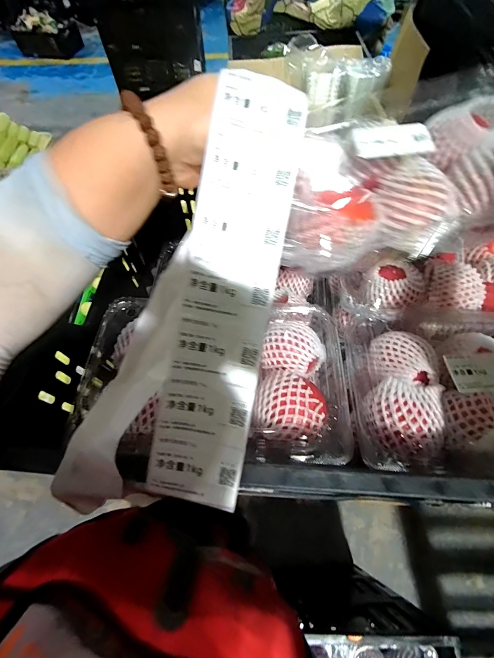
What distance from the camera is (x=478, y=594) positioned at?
110.6 centimetres

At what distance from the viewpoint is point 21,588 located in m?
0.18

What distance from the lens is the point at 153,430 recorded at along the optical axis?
0.20m

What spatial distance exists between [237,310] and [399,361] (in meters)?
0.21

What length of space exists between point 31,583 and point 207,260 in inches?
9.21

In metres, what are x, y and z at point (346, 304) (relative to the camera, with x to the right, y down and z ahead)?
(0.122, -0.030, 0.366)

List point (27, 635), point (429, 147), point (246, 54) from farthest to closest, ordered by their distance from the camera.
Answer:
1. point (246, 54)
2. point (429, 147)
3. point (27, 635)

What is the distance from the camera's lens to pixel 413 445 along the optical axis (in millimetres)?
275

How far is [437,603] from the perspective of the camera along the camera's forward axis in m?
1.16

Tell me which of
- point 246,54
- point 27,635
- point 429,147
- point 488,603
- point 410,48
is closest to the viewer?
point 27,635

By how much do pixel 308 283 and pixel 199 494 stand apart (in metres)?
0.37

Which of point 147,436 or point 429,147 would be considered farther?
point 429,147

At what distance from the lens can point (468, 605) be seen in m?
1.11

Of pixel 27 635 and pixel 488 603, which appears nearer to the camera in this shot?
pixel 27 635

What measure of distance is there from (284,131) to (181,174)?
82 millimetres

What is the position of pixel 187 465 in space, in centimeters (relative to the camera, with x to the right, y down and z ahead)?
(-4.1, 9.4, 20.4)

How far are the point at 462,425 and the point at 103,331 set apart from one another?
0.38 m

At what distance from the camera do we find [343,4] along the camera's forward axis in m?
1.33

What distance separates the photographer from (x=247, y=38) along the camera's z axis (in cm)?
140.6

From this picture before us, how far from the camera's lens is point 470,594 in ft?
3.67

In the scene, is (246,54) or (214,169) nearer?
(214,169)

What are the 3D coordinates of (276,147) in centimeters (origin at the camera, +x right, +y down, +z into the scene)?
(2.1, -12.6, 20.6)

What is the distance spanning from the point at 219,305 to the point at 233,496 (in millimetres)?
130
